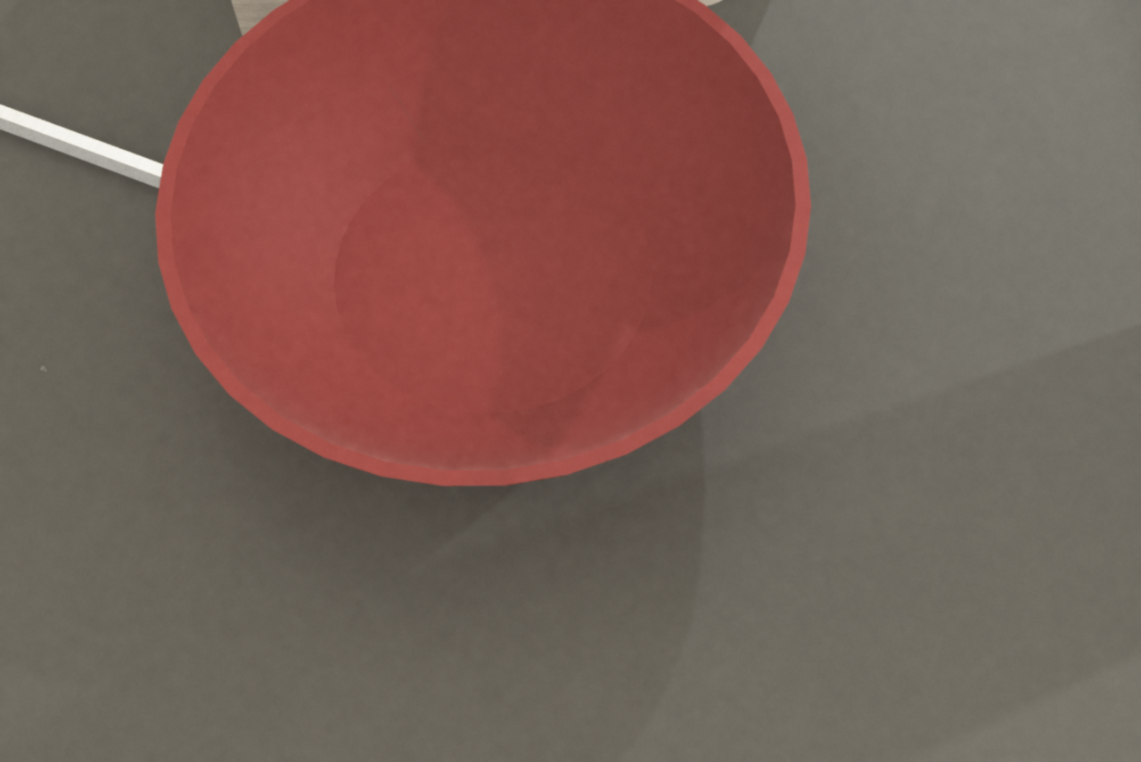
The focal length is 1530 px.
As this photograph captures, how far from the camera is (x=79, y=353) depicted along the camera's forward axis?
0.33m

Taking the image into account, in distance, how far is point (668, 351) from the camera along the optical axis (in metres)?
0.31

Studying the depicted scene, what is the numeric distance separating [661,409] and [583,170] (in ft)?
0.24

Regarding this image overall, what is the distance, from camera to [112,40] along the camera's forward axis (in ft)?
1.21

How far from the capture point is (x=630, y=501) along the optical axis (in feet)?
1.02

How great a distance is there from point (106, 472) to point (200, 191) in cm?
6.1

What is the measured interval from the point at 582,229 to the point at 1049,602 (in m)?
0.12

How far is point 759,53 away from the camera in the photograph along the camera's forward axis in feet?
1.19

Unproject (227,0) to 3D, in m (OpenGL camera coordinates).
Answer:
(-0.083, 0.093, -0.373)

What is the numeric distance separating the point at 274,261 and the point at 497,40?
0.07 metres

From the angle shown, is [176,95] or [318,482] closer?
[318,482]

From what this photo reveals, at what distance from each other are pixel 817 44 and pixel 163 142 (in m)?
0.15

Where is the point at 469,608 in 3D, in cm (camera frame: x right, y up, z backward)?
(-2.0, -4.4, -30.0)

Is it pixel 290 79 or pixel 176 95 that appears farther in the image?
pixel 176 95

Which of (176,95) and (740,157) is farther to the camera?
(176,95)

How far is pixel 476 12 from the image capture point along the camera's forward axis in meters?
0.34

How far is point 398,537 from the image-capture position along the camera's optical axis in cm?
30.7

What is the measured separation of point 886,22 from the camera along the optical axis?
0.37m

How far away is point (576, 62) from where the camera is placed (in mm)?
341

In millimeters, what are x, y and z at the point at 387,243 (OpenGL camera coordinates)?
(-40, 30, -335)

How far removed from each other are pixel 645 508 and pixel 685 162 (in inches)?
3.02
